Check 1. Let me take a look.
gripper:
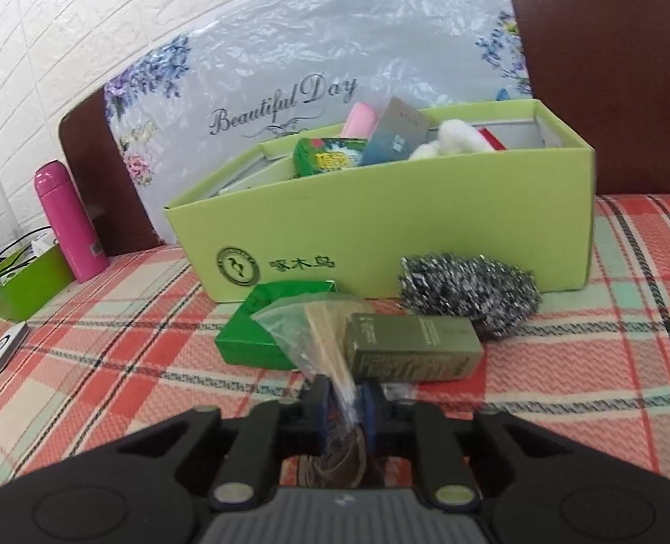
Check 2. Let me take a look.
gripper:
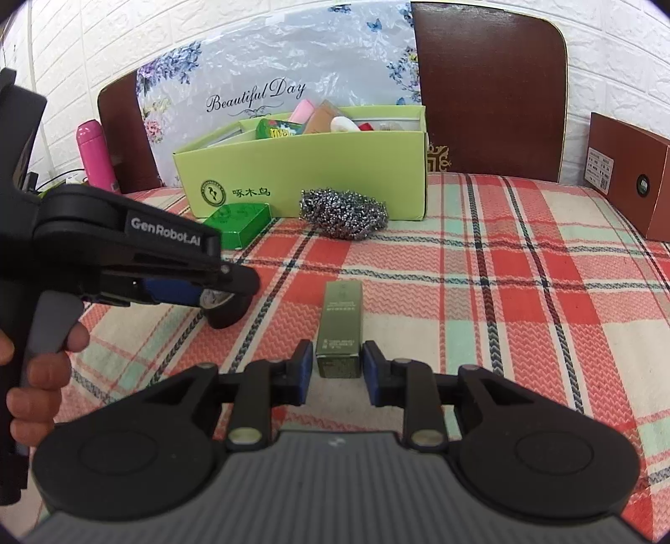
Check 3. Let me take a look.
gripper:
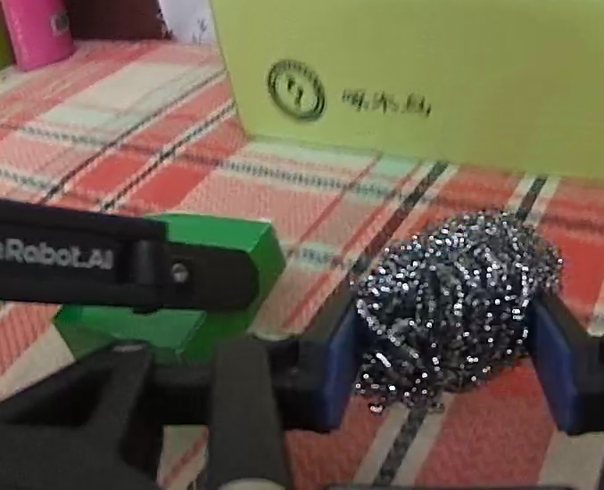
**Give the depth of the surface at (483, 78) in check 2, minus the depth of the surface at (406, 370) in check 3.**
179 mm

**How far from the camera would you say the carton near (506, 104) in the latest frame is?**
268 mm

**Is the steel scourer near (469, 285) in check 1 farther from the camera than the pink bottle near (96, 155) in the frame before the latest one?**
no

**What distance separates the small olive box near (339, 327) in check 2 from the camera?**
150 mm

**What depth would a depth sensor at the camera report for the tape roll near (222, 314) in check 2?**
196 mm

